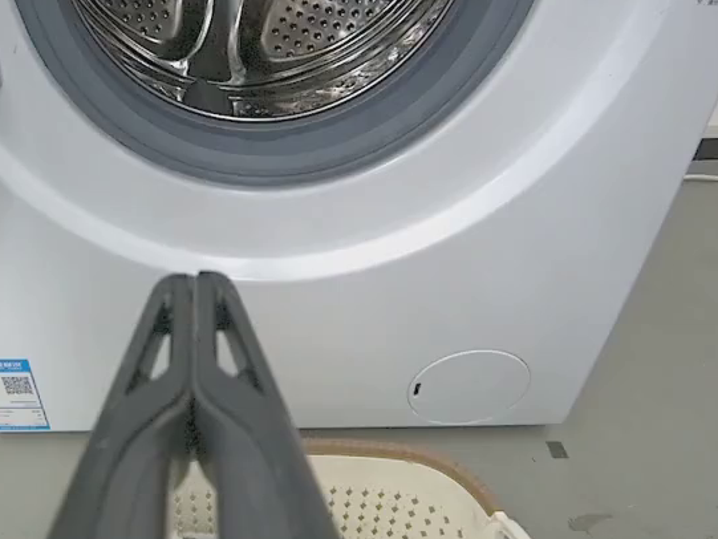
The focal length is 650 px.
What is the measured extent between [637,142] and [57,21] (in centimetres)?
40.6

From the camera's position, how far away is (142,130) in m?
0.452

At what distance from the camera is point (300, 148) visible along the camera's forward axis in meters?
0.489

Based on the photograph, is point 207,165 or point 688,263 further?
point 688,263

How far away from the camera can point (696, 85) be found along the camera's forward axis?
0.477m

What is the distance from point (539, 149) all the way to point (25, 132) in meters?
0.374

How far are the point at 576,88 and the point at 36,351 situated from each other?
1.583ft

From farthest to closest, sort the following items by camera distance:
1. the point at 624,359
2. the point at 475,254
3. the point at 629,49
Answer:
the point at 624,359 > the point at 475,254 > the point at 629,49

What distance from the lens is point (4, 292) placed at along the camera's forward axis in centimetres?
49.6

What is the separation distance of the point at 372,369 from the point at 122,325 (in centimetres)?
23.2

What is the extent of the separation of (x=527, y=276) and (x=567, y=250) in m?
0.037

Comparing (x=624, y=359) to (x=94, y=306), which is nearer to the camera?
(x=94, y=306)

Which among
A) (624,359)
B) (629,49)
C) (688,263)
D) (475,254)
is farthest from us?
(688,263)

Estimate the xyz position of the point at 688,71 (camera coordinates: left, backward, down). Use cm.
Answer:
(-21.0, -46.8, -12.9)

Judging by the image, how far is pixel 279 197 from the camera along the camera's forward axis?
503 millimetres

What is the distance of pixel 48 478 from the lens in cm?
61.0

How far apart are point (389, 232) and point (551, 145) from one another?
13.2 centimetres

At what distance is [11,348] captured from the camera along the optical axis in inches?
21.24

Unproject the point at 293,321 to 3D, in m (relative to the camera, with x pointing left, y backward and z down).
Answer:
(0.057, -0.566, 0.046)

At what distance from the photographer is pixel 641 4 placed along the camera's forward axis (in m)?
0.450

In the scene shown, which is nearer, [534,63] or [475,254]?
[534,63]

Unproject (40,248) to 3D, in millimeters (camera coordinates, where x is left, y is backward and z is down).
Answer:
(250, -476, -15)

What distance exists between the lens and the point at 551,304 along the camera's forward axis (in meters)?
0.597
